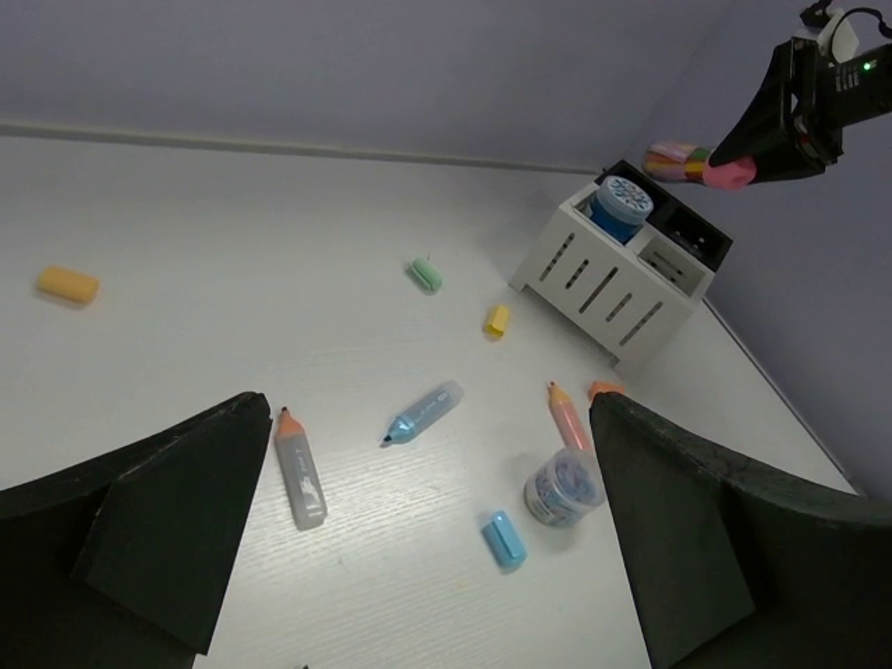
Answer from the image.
Q: Locate a blue marker with one point. If something is missing from the image, reply absent.
A: <423, 413>
